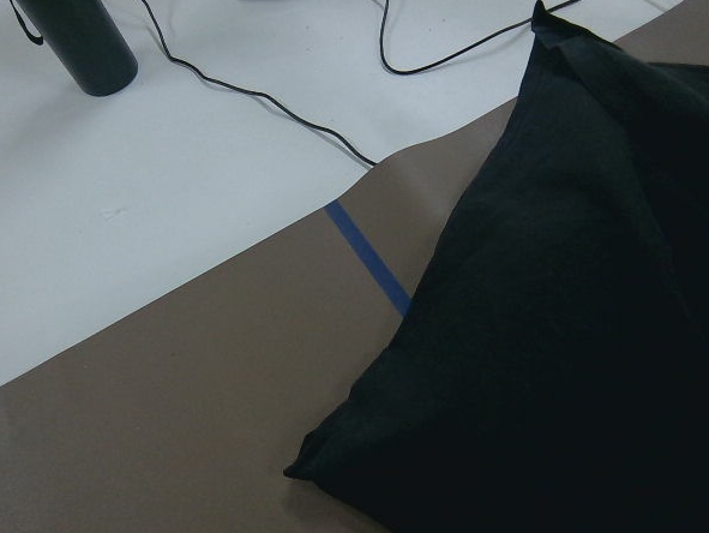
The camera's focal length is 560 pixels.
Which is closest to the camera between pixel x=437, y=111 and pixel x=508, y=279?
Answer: Pretty sure it's pixel x=508, y=279.
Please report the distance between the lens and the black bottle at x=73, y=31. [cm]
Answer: I'd say 56.1 cm.
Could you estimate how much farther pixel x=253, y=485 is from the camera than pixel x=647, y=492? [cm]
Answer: Pixel x=253, y=485 is 3.8 cm farther back.
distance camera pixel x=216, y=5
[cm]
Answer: 68.1 cm.
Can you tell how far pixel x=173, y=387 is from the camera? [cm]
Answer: That's 31.4 cm.
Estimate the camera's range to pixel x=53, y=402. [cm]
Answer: I'd estimate 32.1 cm.
